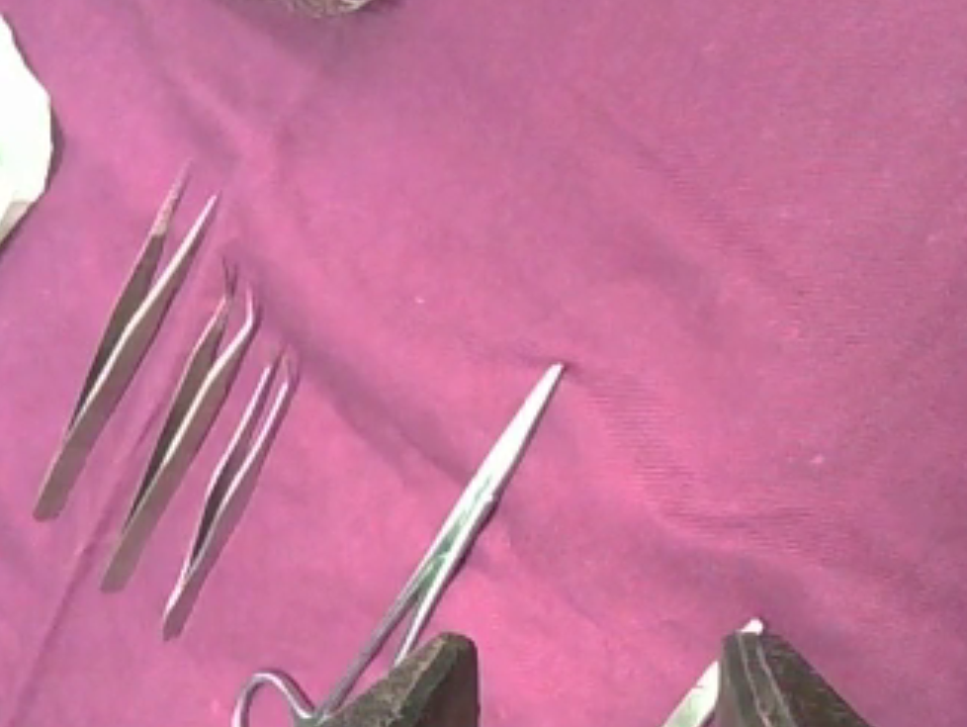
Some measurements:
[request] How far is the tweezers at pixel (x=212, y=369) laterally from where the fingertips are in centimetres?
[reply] 12 left
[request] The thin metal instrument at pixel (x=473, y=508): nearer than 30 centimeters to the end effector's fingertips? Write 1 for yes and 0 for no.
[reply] 1
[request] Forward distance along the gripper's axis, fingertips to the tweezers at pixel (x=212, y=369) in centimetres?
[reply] 17
